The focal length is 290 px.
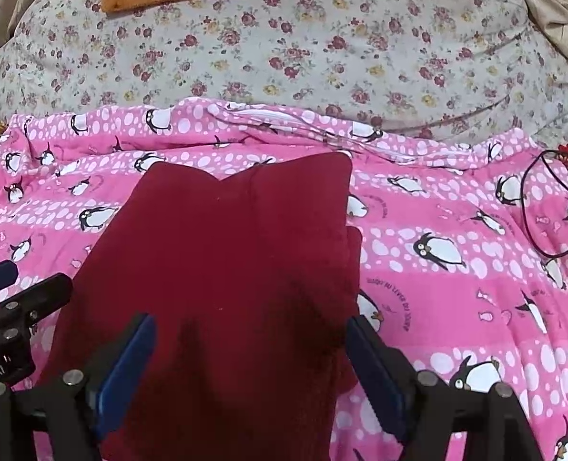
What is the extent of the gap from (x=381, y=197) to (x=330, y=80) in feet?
0.719

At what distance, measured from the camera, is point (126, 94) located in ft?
1.451

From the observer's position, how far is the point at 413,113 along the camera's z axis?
40.4cm

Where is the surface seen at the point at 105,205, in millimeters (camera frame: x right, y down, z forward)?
(-225, -34, 321)

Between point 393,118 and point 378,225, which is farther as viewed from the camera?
point 393,118

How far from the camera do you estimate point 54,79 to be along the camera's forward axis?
0.458m

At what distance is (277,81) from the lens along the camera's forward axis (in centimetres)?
42.3

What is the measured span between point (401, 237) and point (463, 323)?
0.109 m

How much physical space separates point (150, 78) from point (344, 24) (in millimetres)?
354

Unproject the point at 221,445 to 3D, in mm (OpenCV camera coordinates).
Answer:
(-23, 90, 96)

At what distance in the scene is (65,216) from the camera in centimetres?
29.5

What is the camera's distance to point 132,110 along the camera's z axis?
0.414 metres

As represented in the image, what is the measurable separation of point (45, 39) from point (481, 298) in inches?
36.41

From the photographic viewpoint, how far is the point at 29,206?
0.314 meters

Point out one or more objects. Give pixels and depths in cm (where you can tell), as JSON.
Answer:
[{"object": "pink penguin blanket", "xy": [474, 295], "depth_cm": 21.1}, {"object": "black cable", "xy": [555, 210]}, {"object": "dark red garment", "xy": [227, 286]}]

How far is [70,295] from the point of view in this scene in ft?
0.439

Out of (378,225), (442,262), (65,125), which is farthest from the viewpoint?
(65,125)

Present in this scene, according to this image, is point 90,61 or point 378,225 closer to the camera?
point 378,225
